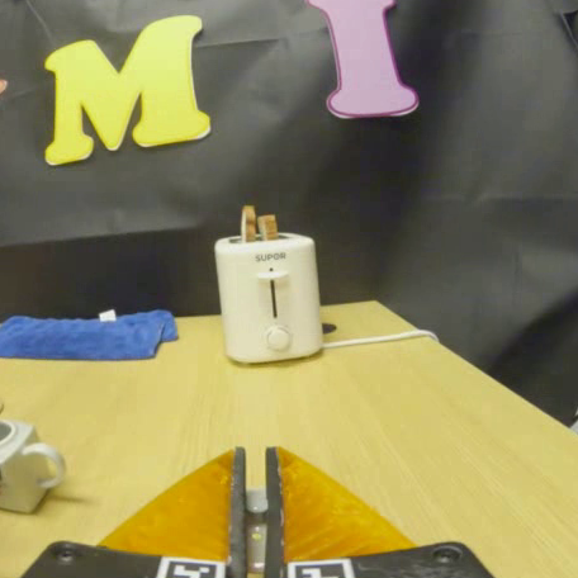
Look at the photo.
Which side of the blue cloth @ <52, 340> would you tap to send it toward the middle of the picture, left or right?
Answer: left
Which side edge of the image is the blue cloth @ <52, 340> close to, left or right?
Answer: left
